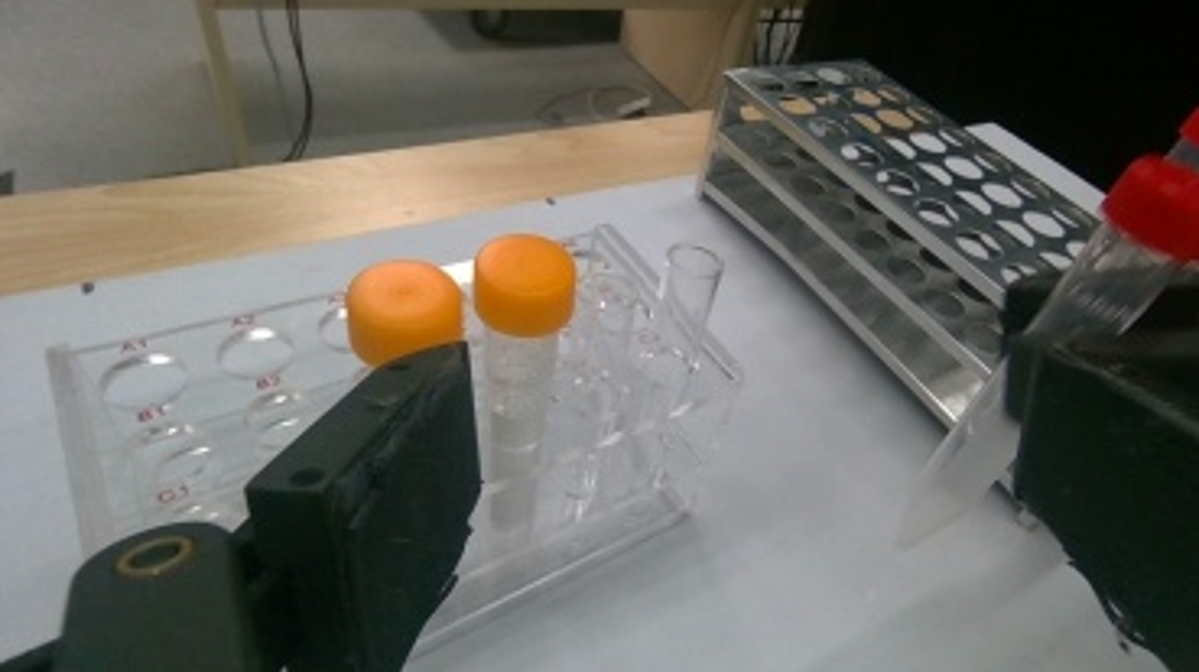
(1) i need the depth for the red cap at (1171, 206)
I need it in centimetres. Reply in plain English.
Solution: Along the camera's viewing axis, the red cap at (1171, 206) is 12.5 centimetres out.
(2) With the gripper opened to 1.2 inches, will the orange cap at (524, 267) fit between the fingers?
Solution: Yes.
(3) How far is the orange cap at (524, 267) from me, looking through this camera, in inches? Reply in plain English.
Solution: The distance from the camera to the orange cap at (524, 267) is 5.5 inches.
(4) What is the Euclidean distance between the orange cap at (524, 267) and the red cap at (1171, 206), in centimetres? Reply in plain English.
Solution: The red cap at (1171, 206) lies at a distance from the orange cap at (524, 267) of about 12.0 centimetres.
